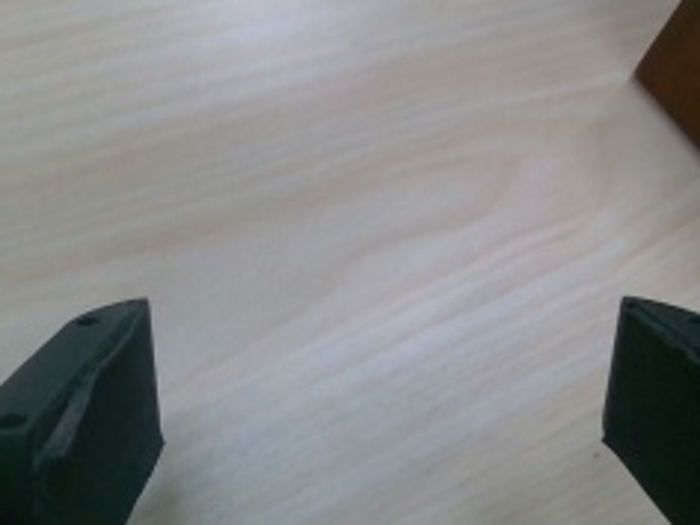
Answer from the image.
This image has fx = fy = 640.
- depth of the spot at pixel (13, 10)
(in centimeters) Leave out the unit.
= 16.3
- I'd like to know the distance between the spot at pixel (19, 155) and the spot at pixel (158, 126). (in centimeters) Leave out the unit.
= 3.2
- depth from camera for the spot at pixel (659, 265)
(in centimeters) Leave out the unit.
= 15.2
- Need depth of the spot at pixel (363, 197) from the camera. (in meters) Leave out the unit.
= 0.150
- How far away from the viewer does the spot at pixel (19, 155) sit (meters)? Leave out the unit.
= 0.142
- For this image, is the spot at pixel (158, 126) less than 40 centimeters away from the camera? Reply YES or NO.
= YES
